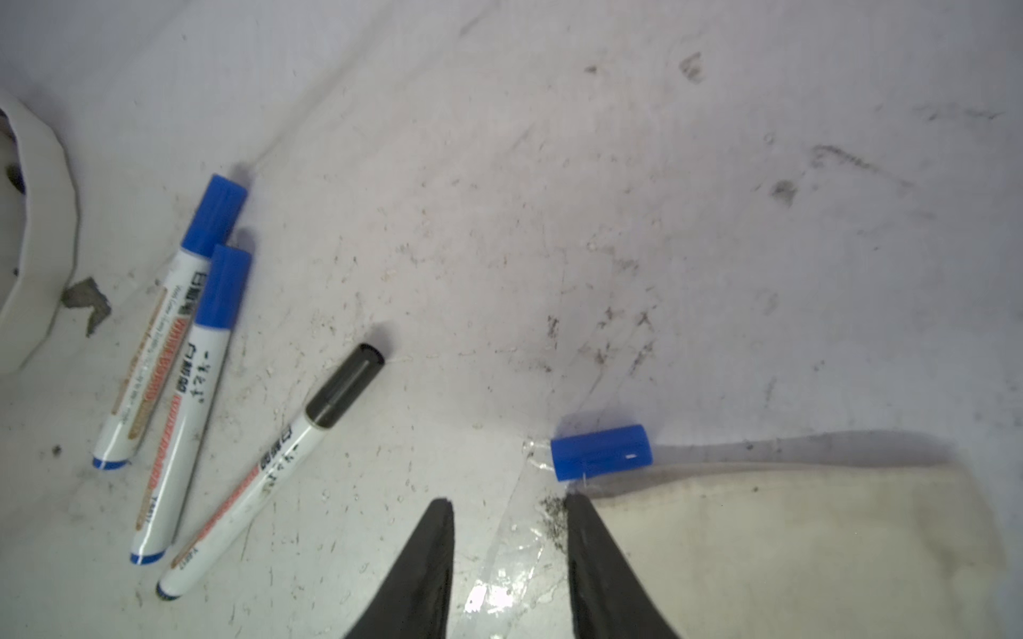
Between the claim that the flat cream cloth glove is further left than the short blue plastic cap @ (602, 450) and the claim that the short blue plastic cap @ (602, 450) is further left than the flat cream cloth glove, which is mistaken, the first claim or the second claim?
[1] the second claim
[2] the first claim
[2] the first claim
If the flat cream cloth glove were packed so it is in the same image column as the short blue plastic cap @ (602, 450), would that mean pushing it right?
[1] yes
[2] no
[2] no
